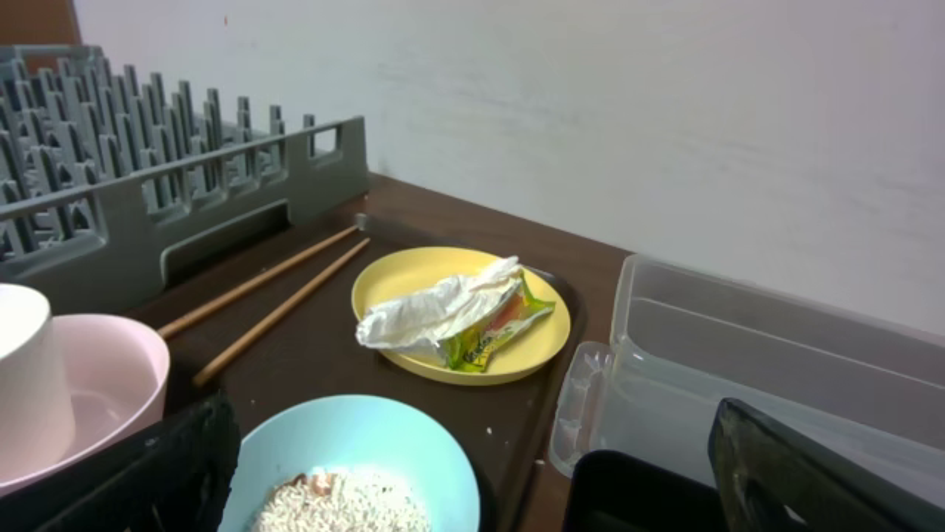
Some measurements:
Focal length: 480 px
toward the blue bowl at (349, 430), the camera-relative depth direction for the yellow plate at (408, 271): closer
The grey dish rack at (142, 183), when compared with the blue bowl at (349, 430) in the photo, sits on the left.
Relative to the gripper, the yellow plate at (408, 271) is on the left.
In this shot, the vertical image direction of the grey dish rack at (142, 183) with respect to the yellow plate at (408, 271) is up.
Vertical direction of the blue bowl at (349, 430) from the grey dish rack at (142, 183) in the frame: down
